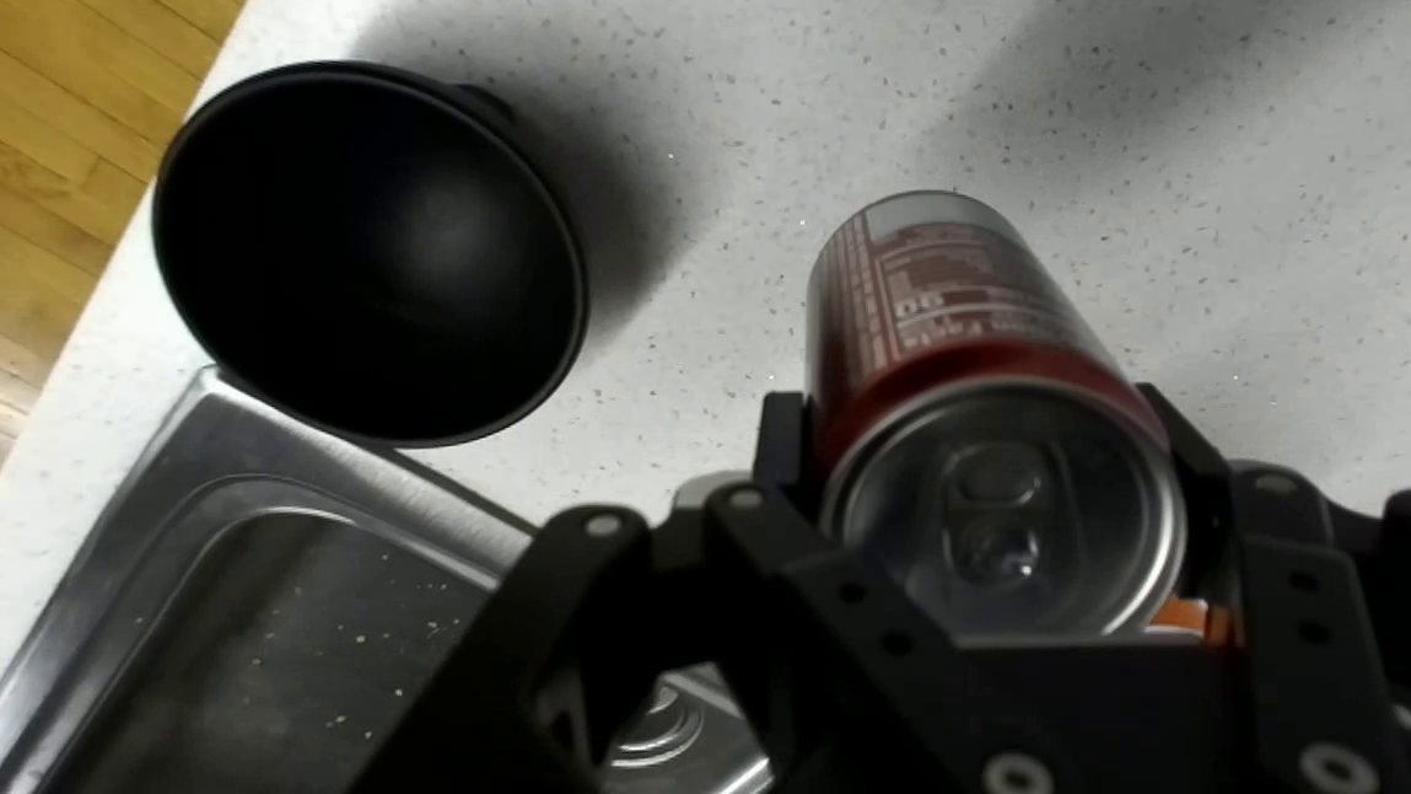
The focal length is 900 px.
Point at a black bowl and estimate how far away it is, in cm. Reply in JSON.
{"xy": [369, 248], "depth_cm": 30.0}
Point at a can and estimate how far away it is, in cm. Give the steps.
Pixel: (985, 433)
Edge pixels: (811, 429), (1143, 401)
Size in the image = sqrt((1143 - 811)**2 + (429 - 401)**2) = 333 px
Actual size ~ 5.0 cm
Distance = focal length * actual size / size in the image = 900 * 5.0 / 333 = 13.5 cm
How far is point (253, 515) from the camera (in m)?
0.382
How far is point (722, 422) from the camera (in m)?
0.359
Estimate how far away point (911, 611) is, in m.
0.094
